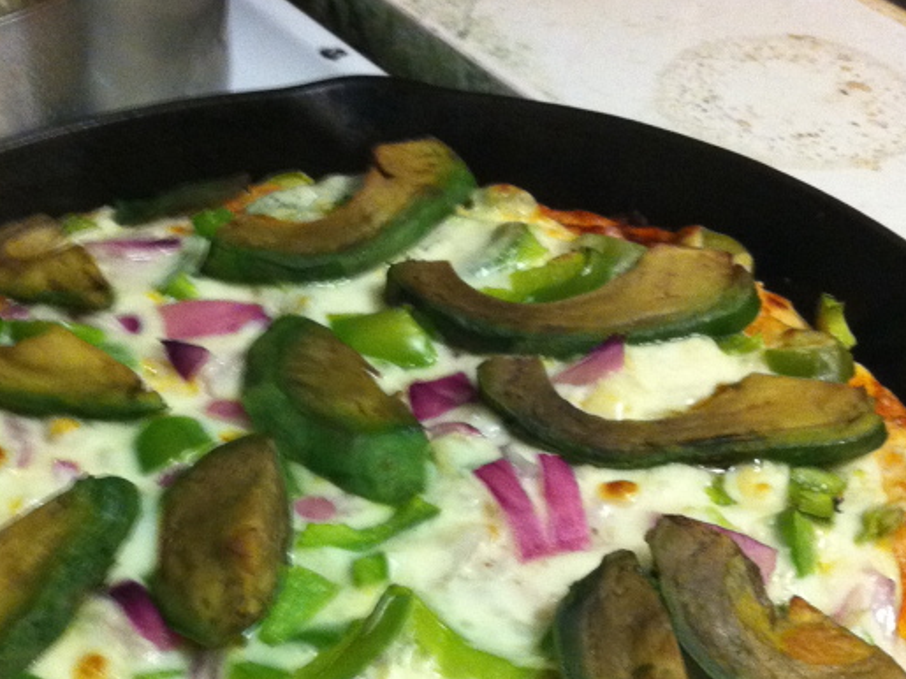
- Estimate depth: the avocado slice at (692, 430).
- Around 48.5cm
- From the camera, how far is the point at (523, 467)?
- Around 48.4cm
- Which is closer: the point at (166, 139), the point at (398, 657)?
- The point at (398, 657)
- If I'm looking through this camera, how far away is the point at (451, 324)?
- Around 51.3cm
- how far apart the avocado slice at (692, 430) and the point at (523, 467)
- Around 4.0cm
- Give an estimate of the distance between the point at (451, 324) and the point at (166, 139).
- Around 10.9cm
